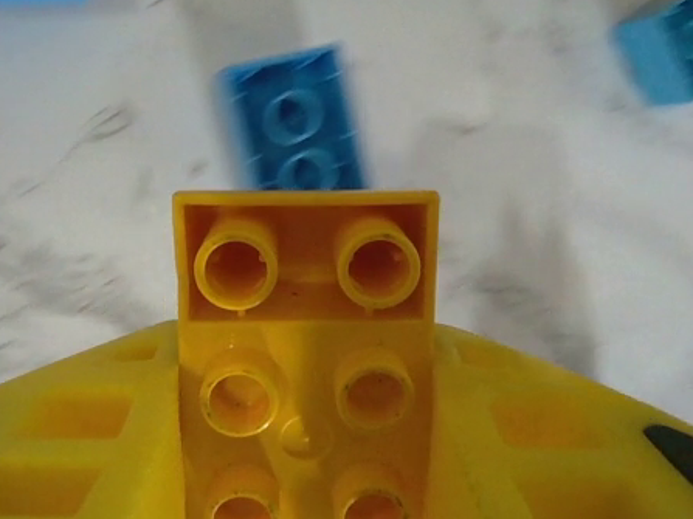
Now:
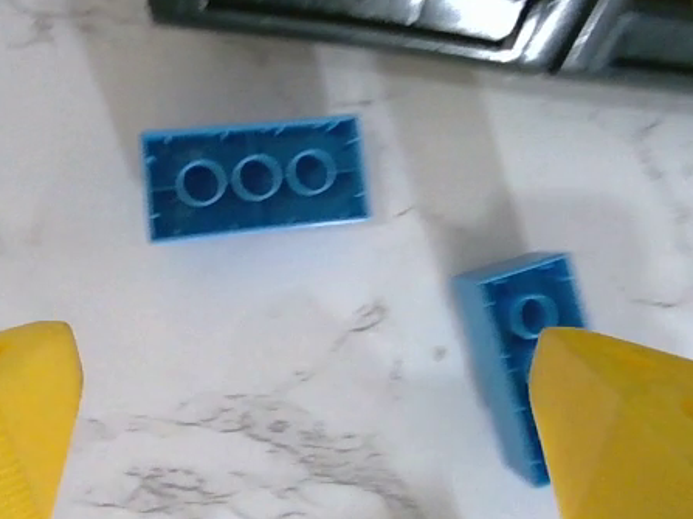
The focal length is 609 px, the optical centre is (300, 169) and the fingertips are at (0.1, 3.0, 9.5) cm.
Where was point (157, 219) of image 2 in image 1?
out of view
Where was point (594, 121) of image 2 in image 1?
out of view
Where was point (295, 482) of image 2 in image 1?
[11, 311]
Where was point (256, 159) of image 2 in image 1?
out of view
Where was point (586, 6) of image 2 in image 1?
out of view
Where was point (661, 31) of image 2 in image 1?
out of view
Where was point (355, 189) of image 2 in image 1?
out of view
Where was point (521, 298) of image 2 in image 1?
[279, 96]
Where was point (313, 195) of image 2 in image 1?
out of view
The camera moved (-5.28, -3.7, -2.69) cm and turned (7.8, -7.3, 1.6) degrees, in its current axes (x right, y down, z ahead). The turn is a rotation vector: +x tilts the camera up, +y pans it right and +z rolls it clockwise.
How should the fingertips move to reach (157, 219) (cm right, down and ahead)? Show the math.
Match in image 1: out of view, so can't triangulate
Estimated depth ≈ 17.0 cm
Right of the camera = (x - centre x) · depth / focal length = (157 - 300) · 17.0 / 609 = -4.0 cm
Down from the camera = (y - centre y) · depth / focal length = (219 - 169) · 17.0 / 609 = 1.4 cm
From the fingertips = (right, down, depth) - fingertips = (-4.0, 1.4, 17.0) - (0.1, 3.0, 9.5) = (-4.1, -1.6, 7.5) cm
Between the fingers? no
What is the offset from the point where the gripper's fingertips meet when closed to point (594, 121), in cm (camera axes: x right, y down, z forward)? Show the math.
Match in image 1: out of view, so can't triangulate
Estimated depth ≈ 21.8 cm
Right of the camera = (x - centre x) · depth / focal length = (594 - 300) · 21.8 / 609 = 10.5 cm
Down from the camera = (y - centre y) · depth / focal length = (121 - 169) · 21.8 / 609 = -1.7 cm
From the fingertips = (right, down, depth) - fingertips = (10.5, -1.7, 21.8) - (0.1, 3.0, 9.5) = (10.4, -4.7, 12.3) cm
Between the fingers? no
